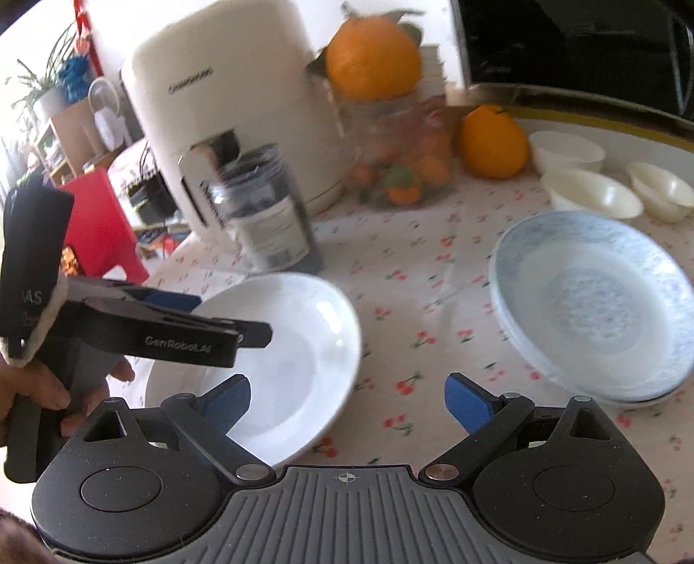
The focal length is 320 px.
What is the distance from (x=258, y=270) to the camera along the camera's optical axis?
0.945 feet

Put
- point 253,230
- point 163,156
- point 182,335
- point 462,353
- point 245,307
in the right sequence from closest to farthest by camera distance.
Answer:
point 182,335 → point 462,353 → point 253,230 → point 245,307 → point 163,156

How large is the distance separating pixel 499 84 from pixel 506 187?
14.7 centimetres

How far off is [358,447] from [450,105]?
0.480 metres

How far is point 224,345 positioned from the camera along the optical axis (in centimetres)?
16.5

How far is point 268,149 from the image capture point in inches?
10.63

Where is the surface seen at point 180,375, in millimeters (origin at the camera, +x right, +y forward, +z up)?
(-138, 237, -63)

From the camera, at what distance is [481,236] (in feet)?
0.972

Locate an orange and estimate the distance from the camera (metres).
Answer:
(492, 141), 0.329 metres

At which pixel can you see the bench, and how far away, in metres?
(412,278), 0.275 metres

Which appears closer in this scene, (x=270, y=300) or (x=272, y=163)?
(x=272, y=163)

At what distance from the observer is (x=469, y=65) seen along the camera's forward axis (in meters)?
0.322

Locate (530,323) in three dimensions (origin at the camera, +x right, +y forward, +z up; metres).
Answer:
(0.129, 0.203, -0.017)

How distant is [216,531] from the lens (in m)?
0.039

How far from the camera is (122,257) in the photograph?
44.6 centimetres

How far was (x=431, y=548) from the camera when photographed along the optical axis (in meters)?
0.037

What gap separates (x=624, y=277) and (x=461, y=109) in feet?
1.165

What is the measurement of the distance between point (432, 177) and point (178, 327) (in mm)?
309

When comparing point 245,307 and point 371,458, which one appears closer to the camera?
point 371,458
